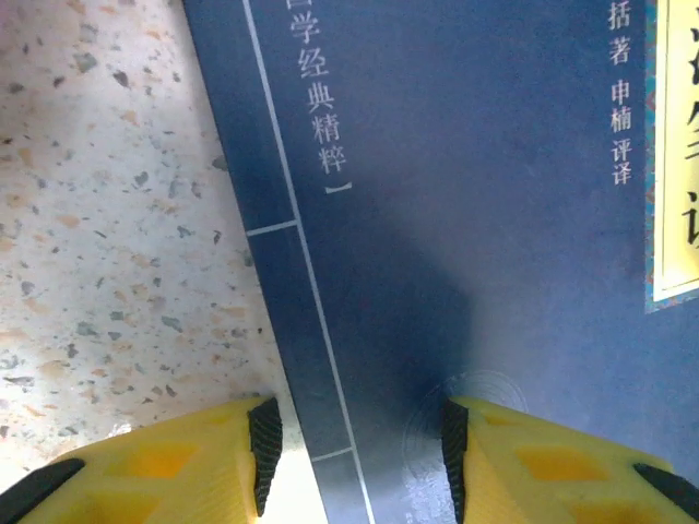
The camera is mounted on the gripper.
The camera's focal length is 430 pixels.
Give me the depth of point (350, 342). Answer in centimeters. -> The camera is 8.7 centimeters from point (350, 342).
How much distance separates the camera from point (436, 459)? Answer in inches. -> I'd estimate 3.9 inches.
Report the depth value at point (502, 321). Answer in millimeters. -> Around 93 millimeters.
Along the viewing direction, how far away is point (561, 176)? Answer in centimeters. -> 8.8 centimeters, roughly.
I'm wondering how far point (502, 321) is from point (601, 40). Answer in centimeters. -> About 5.9 centimeters apart.
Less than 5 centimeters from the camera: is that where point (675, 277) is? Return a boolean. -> false
